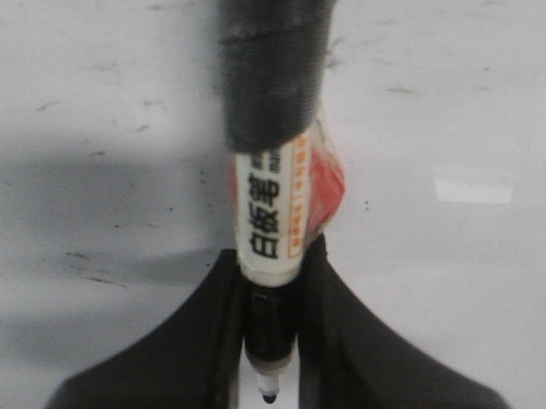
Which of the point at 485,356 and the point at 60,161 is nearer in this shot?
the point at 60,161

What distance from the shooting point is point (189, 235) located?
0.429 ft

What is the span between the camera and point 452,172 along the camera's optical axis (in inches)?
4.36

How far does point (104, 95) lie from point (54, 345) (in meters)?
0.125

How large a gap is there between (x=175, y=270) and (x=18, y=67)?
0.075m

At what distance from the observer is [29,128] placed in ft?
0.364

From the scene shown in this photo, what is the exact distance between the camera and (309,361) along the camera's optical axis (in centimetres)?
9.2

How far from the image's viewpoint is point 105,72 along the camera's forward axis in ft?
0.328

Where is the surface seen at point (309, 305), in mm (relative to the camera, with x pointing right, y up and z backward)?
(8, -28, -96)

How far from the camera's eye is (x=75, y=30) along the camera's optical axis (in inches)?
3.71

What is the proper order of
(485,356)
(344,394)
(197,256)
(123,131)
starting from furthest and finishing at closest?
(485,356)
(197,256)
(123,131)
(344,394)

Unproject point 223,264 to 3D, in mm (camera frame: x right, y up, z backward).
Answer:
(-13, -20, -107)

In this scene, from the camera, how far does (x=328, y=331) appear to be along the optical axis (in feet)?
0.259

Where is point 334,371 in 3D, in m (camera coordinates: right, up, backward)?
(0.010, -0.031, -0.069)

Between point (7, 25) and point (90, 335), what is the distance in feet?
0.402

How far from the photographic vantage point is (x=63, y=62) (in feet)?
0.325

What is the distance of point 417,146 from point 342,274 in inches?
2.04

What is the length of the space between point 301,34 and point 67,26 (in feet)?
0.178

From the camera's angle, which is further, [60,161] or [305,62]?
[60,161]

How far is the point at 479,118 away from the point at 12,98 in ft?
0.378

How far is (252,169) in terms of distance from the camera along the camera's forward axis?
0.291 ft

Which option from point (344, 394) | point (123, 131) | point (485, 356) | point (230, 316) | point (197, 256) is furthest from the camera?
point (485, 356)
